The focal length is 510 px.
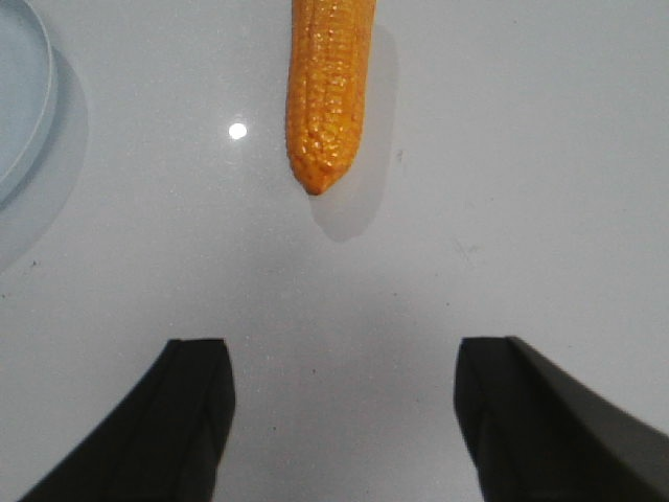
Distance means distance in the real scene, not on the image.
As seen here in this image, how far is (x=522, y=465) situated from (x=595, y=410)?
0.015 meters

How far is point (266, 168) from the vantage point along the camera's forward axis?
28.2 cm

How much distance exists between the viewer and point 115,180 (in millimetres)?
287

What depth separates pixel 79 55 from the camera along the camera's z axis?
0.316 metres

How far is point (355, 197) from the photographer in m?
0.273

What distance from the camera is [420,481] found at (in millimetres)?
229

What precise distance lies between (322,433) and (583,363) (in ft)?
0.409

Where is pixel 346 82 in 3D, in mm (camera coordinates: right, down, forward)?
(7, -75, 248)

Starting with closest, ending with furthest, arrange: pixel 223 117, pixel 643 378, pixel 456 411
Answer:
1. pixel 456 411
2. pixel 643 378
3. pixel 223 117

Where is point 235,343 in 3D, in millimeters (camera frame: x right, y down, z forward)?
(-47, 51, 253)

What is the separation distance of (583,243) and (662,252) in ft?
0.120

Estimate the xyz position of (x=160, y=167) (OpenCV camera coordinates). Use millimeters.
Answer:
(-95, -40, 287)

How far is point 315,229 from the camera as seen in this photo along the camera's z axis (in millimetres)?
269

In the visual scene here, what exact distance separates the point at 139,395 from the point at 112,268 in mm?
198

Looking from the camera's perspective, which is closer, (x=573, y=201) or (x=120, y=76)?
(x=573, y=201)

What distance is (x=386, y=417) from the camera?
9.38 inches

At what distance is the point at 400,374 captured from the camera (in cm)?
24.4

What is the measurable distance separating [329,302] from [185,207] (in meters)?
0.095

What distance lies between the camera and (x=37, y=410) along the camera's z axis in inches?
9.85

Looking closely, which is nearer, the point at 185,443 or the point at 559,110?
the point at 185,443

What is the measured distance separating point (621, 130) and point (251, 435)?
24.4 cm

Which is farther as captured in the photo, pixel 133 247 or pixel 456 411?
pixel 133 247

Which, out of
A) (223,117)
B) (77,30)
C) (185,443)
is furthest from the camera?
(77,30)
